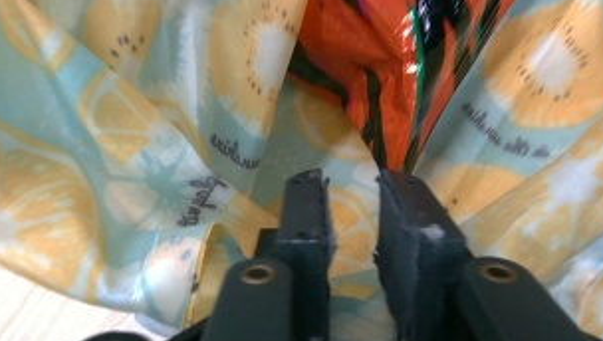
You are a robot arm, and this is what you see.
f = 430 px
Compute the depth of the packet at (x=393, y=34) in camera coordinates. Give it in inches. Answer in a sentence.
From the viewpoint of this photo, the packet at (x=393, y=34) is 5 in away.
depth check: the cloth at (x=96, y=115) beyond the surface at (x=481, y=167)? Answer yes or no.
No.
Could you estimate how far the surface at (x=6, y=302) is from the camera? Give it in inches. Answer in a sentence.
The surface at (x=6, y=302) has a depth from the camera of 7 in.
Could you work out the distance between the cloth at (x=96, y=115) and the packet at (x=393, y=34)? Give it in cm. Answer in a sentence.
The straight-line distance between the cloth at (x=96, y=115) and the packet at (x=393, y=34) is 8 cm.
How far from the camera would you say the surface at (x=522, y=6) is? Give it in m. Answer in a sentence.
The z-distance from the camera to the surface at (x=522, y=6) is 0.15 m.
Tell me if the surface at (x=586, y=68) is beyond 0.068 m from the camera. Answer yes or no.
Yes.
